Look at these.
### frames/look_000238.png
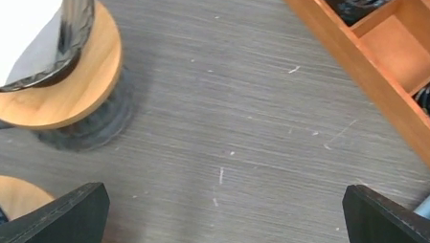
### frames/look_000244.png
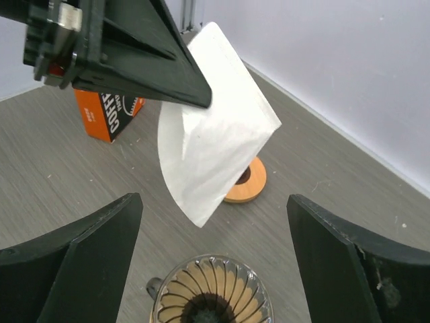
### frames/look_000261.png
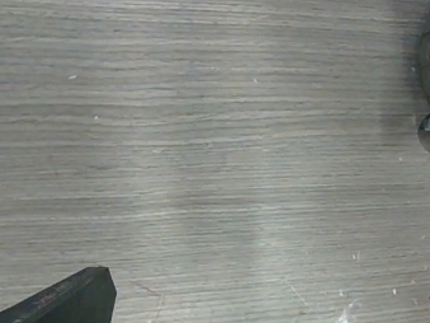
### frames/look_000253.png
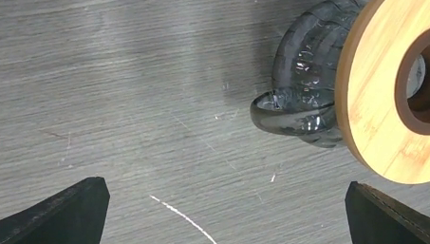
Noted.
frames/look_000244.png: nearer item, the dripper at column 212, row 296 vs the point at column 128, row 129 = dripper at column 212, row 296
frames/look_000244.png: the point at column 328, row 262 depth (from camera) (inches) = 3.8
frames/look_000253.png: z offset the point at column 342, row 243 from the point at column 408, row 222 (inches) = 10.6
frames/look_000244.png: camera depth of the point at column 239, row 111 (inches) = 8.1
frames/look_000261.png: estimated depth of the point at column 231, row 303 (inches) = 11.5
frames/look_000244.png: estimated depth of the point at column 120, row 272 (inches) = 4.6
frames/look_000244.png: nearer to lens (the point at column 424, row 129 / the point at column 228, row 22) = point at column 424, row 129
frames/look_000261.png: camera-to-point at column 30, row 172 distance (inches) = 10.9
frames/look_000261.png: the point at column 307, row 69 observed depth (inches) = 12.0
